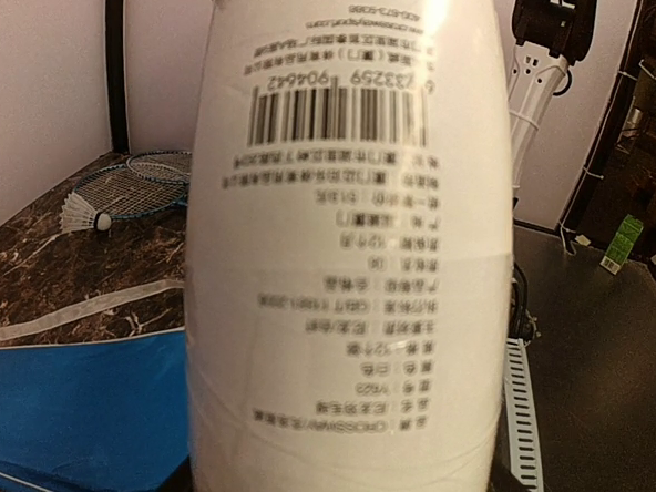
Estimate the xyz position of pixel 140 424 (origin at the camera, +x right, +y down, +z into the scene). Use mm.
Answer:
(-168, 160, 286)

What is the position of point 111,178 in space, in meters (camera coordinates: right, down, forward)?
(-0.418, -0.129, 0.646)

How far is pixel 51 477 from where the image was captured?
214mm

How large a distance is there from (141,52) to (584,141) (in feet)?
3.06

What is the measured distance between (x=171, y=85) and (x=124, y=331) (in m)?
0.57

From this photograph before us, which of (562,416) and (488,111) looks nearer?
(488,111)

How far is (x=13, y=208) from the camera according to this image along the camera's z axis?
0.54m

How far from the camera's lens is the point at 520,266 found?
58.2cm

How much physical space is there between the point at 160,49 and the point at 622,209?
3.398 feet

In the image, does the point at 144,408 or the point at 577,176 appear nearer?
the point at 144,408

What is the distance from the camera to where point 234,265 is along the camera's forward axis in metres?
0.05

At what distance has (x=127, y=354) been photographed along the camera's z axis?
1.110 ft

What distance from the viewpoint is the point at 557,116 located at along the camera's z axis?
0.59 meters

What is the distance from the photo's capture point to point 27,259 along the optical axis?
437mm

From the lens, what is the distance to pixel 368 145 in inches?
1.72

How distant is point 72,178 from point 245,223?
0.78m

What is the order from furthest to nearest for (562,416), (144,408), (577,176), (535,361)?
1. (577,176)
2. (535,361)
3. (562,416)
4. (144,408)

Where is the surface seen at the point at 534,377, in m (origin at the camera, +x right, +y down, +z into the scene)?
(0.250, 0.159, 0.395)

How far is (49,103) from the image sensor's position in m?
0.56

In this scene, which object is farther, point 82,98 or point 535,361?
point 82,98

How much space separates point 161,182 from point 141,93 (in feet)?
0.89

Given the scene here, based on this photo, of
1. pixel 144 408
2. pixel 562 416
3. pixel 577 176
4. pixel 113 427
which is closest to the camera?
pixel 113 427

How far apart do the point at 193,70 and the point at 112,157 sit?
0.26 meters
